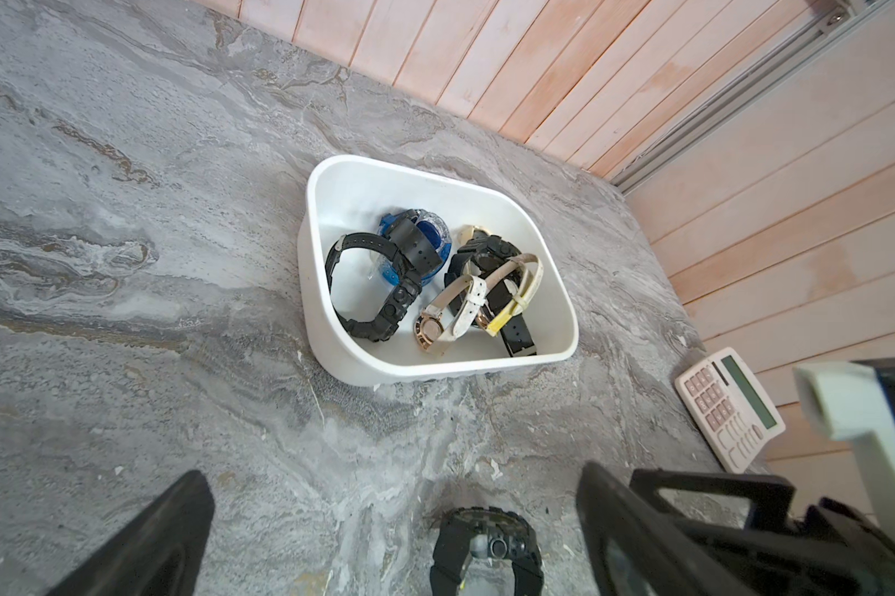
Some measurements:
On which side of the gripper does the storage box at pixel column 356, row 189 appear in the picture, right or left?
left
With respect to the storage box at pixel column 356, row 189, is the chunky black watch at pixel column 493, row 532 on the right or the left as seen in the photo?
right
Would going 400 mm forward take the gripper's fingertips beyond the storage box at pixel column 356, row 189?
yes
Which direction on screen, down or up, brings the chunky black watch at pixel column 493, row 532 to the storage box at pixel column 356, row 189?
up
